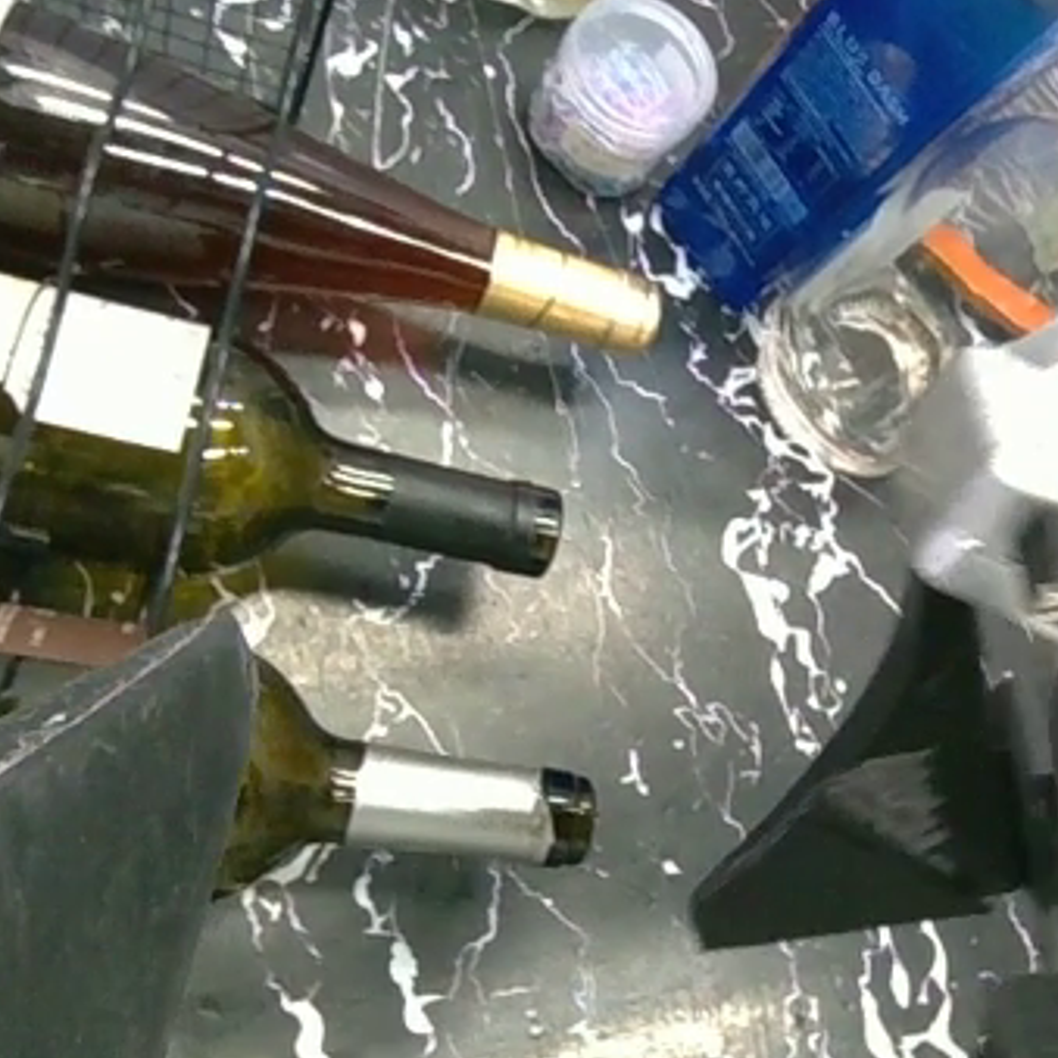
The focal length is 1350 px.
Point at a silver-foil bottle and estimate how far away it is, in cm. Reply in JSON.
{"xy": [444, 806], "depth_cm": 37.8}
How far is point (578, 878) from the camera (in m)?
0.457
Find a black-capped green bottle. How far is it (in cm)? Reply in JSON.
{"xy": [304, 488], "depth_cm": 39.3}
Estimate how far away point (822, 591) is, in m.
0.527
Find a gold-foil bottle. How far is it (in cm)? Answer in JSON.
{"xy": [304, 235], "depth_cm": 42.0}
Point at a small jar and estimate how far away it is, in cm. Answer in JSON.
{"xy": [622, 88], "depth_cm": 49.6}
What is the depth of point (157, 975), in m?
0.123
